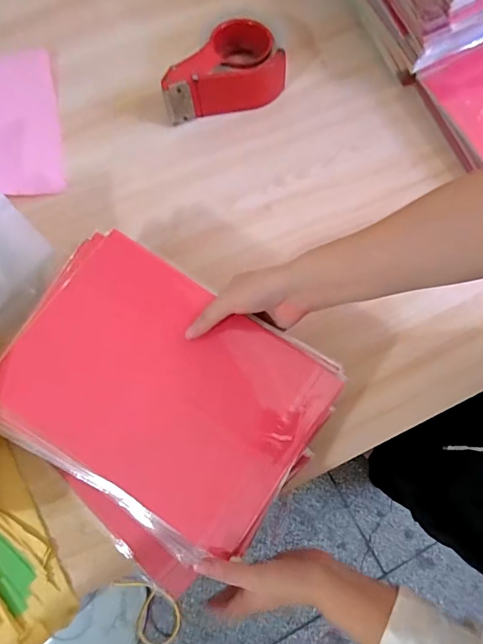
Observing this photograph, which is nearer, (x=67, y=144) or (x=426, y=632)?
(x=426, y=632)

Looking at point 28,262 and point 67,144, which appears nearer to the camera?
point 28,262

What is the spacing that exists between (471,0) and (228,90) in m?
0.293

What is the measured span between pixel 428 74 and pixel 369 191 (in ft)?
0.584

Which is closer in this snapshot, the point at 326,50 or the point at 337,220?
the point at 337,220

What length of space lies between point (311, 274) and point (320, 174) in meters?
0.246

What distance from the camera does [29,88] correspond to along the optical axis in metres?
0.646

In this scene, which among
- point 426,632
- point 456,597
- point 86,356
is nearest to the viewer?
point 426,632

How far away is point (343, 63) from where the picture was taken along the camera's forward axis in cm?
63.9

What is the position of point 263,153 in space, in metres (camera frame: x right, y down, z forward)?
(0.037, -0.221, 0.620)

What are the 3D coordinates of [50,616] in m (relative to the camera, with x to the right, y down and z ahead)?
(-0.198, 0.316, 0.470)

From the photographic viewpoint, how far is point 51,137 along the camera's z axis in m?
0.633

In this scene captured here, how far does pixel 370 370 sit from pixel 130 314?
27.8cm

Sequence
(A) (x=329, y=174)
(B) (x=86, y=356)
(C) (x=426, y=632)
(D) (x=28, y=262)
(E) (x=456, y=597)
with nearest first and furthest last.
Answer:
(C) (x=426, y=632) → (B) (x=86, y=356) → (D) (x=28, y=262) → (A) (x=329, y=174) → (E) (x=456, y=597)

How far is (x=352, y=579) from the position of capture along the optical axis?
14.83 inches

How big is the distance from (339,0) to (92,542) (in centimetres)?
78.1

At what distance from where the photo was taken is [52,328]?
0.479 meters

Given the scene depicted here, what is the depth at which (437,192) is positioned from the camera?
1.183 feet

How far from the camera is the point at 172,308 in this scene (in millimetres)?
480

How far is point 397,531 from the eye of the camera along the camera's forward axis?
1.160m

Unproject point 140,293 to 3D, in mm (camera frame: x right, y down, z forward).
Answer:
(-100, -26, 483)

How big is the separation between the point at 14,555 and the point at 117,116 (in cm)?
55.6

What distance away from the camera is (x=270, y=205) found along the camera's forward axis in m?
0.584
